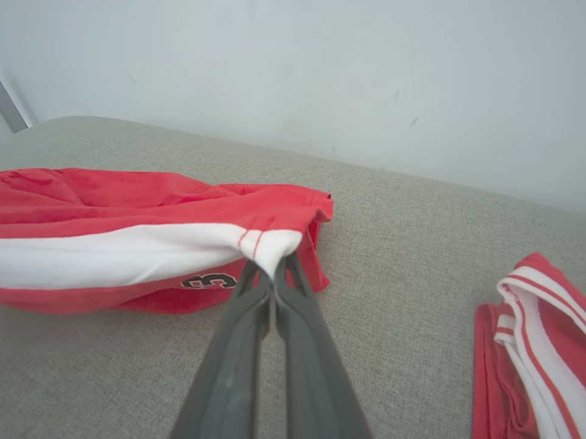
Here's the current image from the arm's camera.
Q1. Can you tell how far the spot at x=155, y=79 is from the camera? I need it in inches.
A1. 23.0 inches.

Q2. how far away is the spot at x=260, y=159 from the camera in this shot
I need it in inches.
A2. Looks like 13.7 inches.

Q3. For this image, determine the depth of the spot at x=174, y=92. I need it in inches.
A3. 23.0 inches or so.

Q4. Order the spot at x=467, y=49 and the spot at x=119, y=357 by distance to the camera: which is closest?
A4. That's the spot at x=119, y=357.

